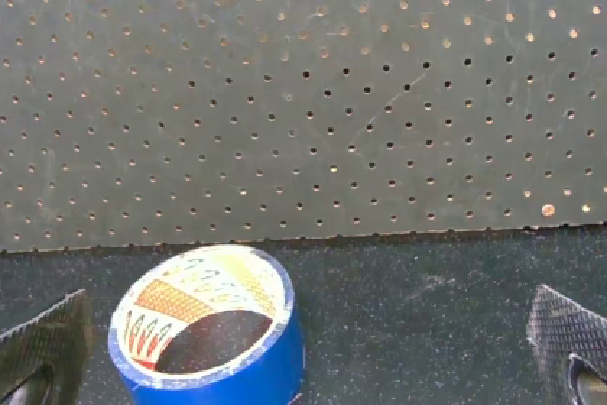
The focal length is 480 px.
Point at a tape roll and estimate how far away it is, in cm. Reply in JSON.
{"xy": [205, 344], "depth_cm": 27.3}
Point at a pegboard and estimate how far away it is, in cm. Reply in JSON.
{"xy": [453, 57], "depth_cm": 29.8}
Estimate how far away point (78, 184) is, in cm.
34.5
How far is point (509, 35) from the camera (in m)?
0.29
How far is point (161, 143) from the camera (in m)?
0.33
